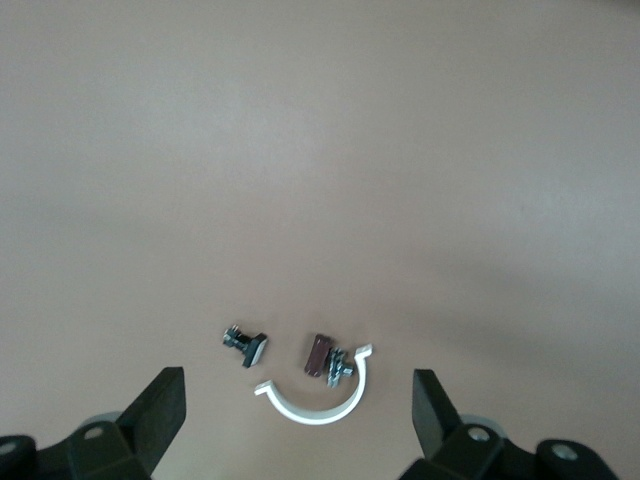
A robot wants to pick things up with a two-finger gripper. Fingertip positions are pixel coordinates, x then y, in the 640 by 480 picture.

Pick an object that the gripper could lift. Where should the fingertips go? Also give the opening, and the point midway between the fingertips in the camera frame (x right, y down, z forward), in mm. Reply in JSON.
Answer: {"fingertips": [[316, 379], [342, 343]], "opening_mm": 74, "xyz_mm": [9, 186, 613]}

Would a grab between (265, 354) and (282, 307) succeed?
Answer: No

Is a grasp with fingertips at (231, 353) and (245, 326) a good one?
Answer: Yes

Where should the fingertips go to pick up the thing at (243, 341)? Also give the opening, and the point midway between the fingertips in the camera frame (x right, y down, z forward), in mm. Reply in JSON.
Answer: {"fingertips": [[218, 332], [271, 348]], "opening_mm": 89, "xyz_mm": [-125, 153, 620]}

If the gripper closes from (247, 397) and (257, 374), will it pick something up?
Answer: No

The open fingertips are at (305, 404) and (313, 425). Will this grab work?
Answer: Yes

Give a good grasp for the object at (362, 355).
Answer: [[326, 402], [336, 425]]

